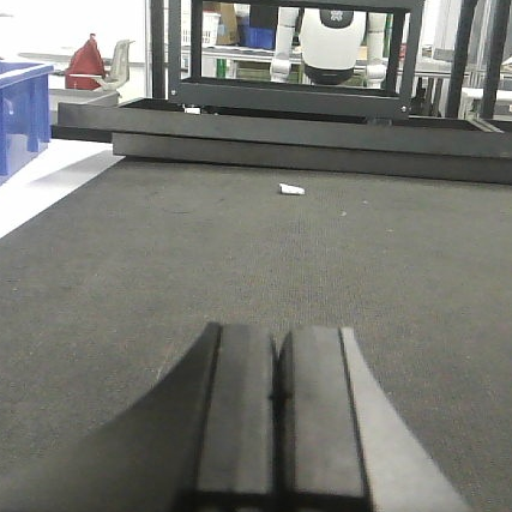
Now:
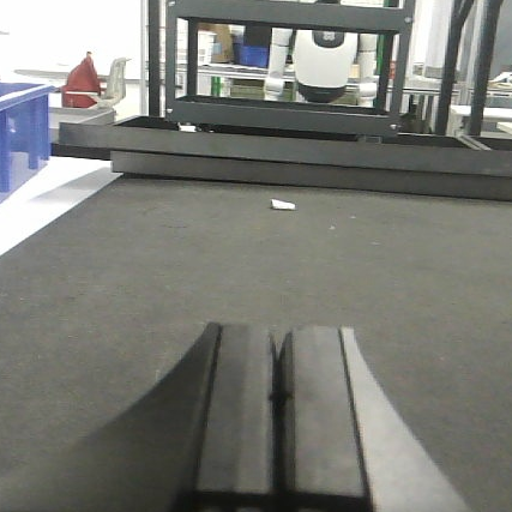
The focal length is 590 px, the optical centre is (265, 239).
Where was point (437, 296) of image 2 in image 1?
[457, 288]
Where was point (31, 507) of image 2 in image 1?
on the gripper
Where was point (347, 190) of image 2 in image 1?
[358, 174]
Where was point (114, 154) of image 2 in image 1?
[115, 136]
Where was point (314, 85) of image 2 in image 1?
[322, 67]
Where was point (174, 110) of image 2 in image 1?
[178, 92]
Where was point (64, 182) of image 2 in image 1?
[64, 166]
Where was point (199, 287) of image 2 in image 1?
[204, 277]
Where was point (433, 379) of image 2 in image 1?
[458, 379]
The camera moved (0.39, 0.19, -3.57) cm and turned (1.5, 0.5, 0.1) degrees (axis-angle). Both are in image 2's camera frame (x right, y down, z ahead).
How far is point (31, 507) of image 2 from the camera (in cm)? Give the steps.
In image 1: it moves with the camera, so can't triangulate
Depth ≈ 6.1 cm
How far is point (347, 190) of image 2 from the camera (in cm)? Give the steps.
In image 1: (358, 174)
Lens distortion: small
Corrected for the turn = (358, 174) rotated by (-1.5, -0.5, -0.1) degrees = (352, 190)
Parallax in x = 352 - 347 = 5 px, too small to triangulate
Depth ≈ 97.8 cm
